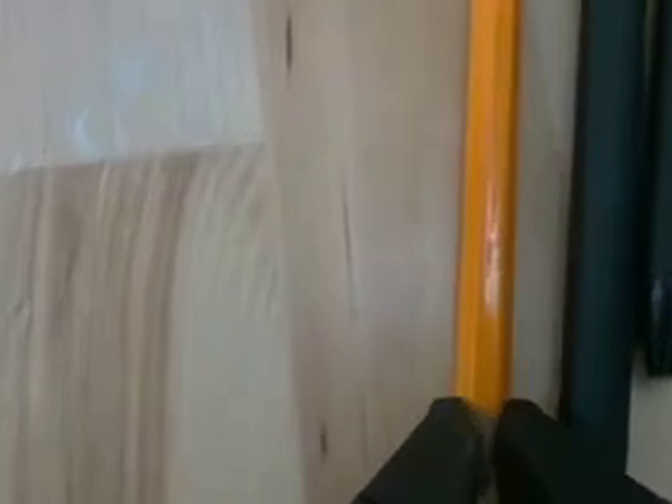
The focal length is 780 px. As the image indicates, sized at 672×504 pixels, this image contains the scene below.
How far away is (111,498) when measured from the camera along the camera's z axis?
0.106 m

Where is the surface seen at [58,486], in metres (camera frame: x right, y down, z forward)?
(-0.037, 0.031, 0.106)

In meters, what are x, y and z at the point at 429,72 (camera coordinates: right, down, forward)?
(0.014, -0.026, 0.115)

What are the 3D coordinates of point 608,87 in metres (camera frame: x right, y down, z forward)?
(0.039, -0.023, 0.108)

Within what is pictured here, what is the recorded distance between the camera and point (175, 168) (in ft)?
0.371

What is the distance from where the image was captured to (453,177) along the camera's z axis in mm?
112

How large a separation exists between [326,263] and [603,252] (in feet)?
0.127

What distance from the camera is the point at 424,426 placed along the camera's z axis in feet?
0.305

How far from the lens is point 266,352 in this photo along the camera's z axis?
0.108 m

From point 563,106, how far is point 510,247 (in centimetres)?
2.3

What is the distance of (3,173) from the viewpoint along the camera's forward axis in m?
0.113

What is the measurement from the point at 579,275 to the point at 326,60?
48 mm

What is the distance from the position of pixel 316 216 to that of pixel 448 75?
0.094ft

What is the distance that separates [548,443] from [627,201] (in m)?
0.038

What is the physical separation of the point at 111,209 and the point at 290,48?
0.034m

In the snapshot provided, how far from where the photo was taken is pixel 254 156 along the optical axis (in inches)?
4.46

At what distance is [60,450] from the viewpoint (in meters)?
0.107

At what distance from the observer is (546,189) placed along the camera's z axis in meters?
0.111
